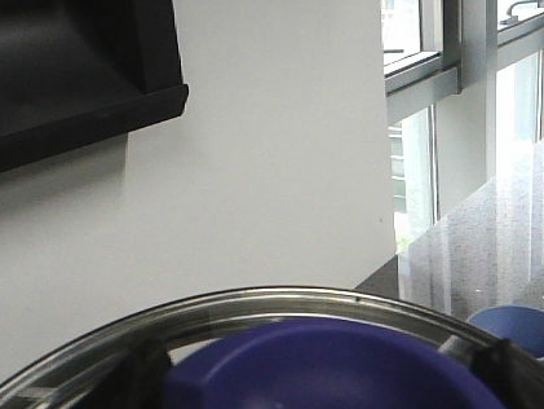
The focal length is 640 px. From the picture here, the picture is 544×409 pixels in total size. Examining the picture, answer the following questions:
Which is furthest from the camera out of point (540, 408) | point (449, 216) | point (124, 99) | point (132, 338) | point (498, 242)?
point (449, 216)

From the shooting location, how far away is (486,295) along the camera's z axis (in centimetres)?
76.2

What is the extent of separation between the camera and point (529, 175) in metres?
1.116

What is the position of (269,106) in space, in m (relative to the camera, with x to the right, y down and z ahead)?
(-0.002, -0.098, 0.645)

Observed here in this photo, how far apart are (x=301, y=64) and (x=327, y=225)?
7.65 inches

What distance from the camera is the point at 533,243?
2.850 ft

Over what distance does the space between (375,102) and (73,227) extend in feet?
1.438

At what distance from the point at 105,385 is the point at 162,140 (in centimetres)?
46.6

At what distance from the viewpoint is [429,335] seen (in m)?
0.172

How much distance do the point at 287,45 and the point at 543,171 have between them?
0.682 m

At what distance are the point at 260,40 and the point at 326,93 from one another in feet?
0.408

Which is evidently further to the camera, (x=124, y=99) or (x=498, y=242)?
(x=498, y=242)

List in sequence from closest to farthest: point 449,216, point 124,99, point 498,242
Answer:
point 124,99
point 498,242
point 449,216

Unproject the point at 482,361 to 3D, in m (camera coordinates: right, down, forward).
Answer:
(0.035, 0.026, 0.104)

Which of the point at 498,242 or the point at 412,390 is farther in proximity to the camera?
the point at 498,242

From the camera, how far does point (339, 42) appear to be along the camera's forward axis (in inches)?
28.36

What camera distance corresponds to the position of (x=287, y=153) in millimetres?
677

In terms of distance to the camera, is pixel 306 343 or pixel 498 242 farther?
pixel 498 242

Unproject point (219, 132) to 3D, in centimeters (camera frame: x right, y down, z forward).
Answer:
(-4.9, -6.7, 59.7)

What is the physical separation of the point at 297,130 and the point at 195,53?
0.164m

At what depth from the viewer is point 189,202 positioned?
22.86 inches

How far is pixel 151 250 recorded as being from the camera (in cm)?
55.6

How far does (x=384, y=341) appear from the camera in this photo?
10.0 cm
